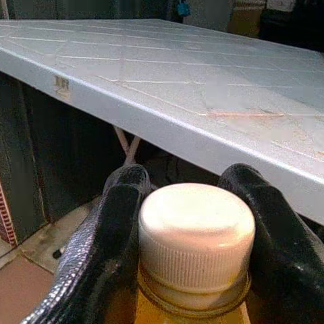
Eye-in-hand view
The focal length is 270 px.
pixel (176, 265)-to-pixel (285, 74) depth gap: 48 cm
distance from camera to the white-capped orange bottle at (196, 232): 6 cm
nearest to cam (pixel (7, 216)|pixel (213, 121)): pixel (213, 121)
distance from camera to pixel (194, 295): 6 cm
pixel (74, 82) depth value: 36 cm
pixel (229, 86) z-depth: 42 cm
